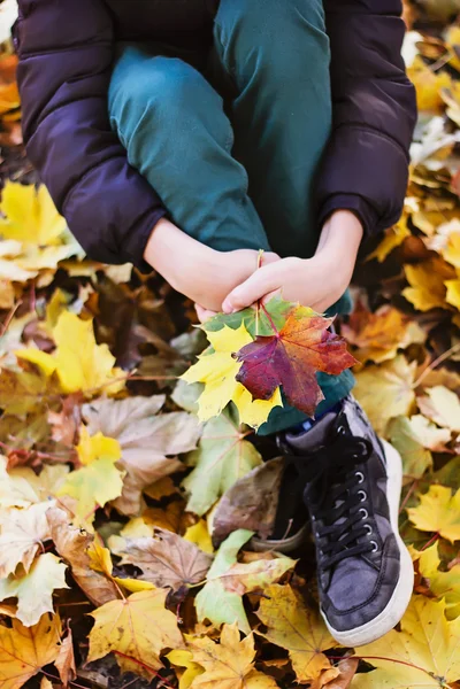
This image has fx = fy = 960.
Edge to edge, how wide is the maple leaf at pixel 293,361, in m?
0.089 meters
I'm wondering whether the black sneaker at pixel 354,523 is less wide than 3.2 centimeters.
No
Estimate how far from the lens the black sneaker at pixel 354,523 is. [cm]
87.8 centimeters
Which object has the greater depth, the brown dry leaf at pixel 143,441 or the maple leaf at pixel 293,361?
The brown dry leaf
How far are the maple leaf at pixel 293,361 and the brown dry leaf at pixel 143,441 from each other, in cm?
25.5 centimeters
